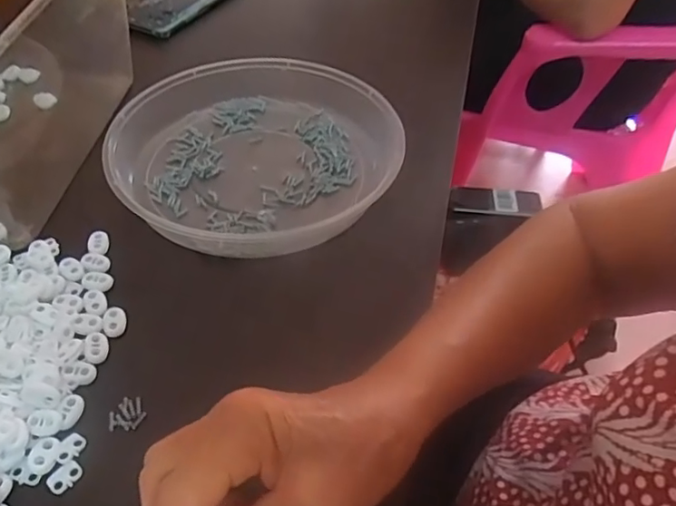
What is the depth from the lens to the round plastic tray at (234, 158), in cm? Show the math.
Edges: (102, 156), (405, 156)
Actual span parallel to the image plane ≈ 24.8 cm
Span in pixels = 405 − 102 = 303 px
Focal length ≈ 560 px
Distance = focal length × actual span / span in pixels = 560 × 24.8 / 303 = 45.8 cm
